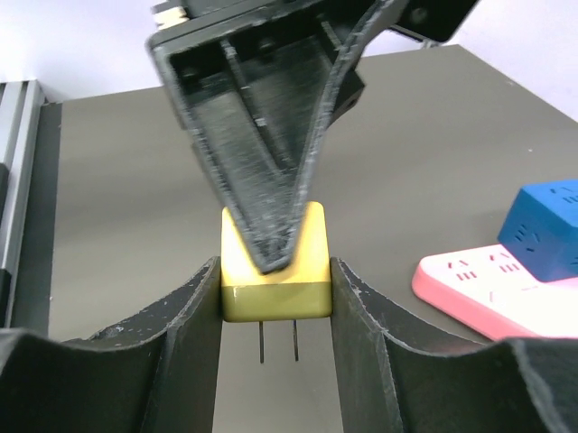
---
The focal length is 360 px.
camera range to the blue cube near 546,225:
276 mm
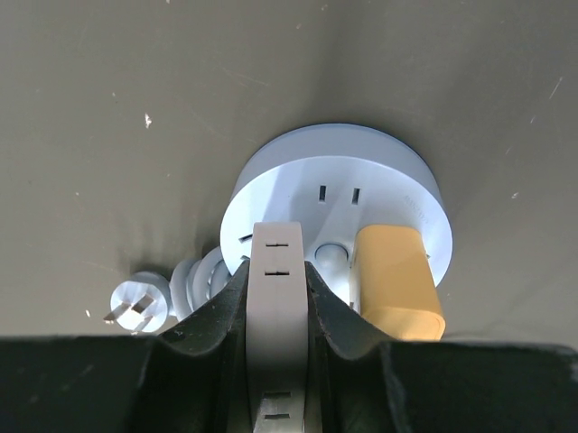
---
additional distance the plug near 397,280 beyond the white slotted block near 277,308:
23 mm
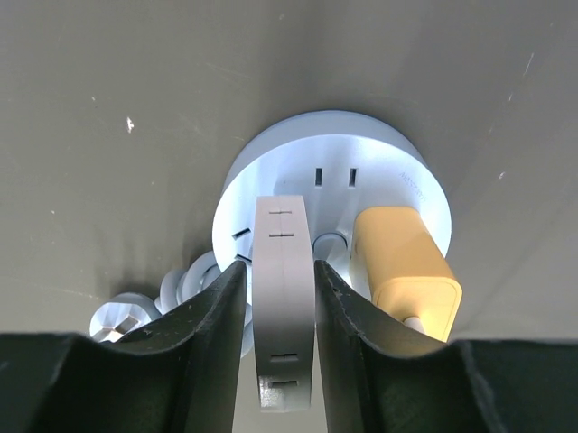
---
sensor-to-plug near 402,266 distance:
110 mm
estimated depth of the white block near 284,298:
94 mm
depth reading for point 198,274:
173 mm
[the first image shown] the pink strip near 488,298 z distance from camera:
276 mm
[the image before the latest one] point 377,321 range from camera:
115 mm
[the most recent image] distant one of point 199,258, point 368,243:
point 199,258
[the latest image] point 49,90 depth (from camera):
146 mm
